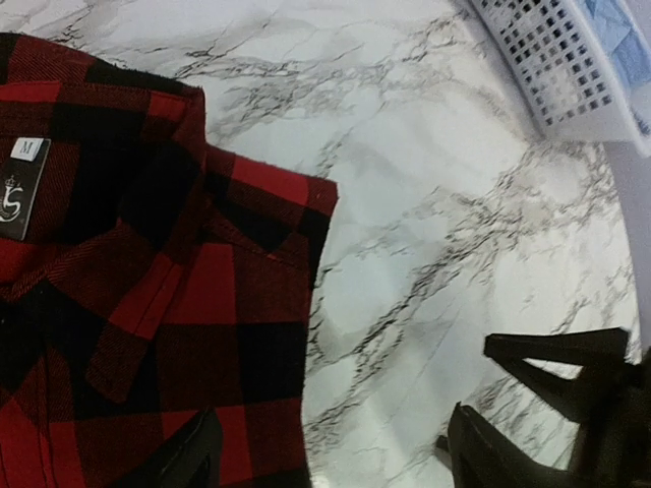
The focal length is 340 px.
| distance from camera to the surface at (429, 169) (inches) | 9 |
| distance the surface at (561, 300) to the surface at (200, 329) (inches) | 12 |
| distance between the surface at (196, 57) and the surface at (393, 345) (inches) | 8 |
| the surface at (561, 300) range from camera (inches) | 11 |
